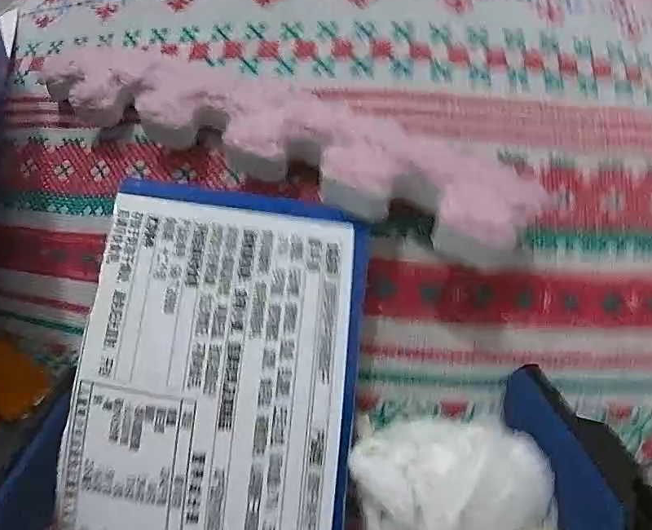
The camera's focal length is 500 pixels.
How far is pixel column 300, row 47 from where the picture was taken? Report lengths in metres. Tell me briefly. Relative to the camera, pixel column 300, row 47 sits at a depth of 0.135 metres.
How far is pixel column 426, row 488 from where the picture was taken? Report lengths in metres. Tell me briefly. Relative to the camera, pixel column 426, row 488 sits at a depth of 0.084 metres.
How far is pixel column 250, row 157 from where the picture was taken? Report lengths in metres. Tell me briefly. Relative to the camera, pixel column 250, row 157 sits at a depth of 0.114 metres.
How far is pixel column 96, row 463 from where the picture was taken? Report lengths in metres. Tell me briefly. Relative to the camera, pixel column 96, row 463 sits at a depth of 0.082 metres.
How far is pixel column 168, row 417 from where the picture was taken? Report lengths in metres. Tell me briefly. Relative to the camera, pixel column 168, row 417 sits at a depth of 0.087 metres.
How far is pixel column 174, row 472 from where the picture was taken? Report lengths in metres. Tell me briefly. Relative to the camera, pixel column 174, row 472 sits at a depth of 0.084 metres.
